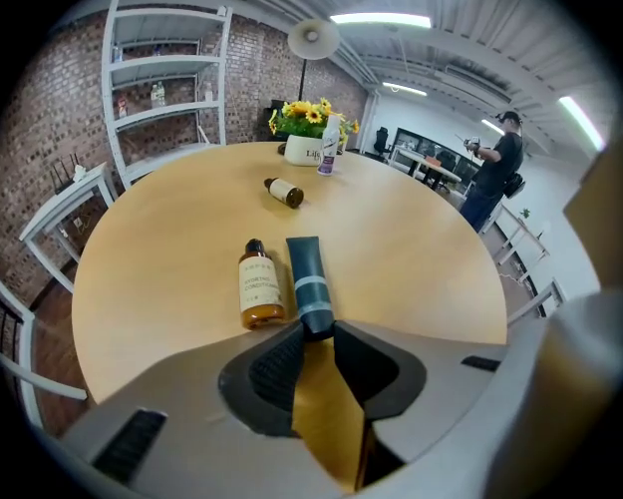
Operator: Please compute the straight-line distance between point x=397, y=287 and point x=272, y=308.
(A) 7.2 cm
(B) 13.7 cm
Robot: B
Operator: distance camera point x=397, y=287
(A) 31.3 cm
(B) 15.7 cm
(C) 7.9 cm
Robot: B
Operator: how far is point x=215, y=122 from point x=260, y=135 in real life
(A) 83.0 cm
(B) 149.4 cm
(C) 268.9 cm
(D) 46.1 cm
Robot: A
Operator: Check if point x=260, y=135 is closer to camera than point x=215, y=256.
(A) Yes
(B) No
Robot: B
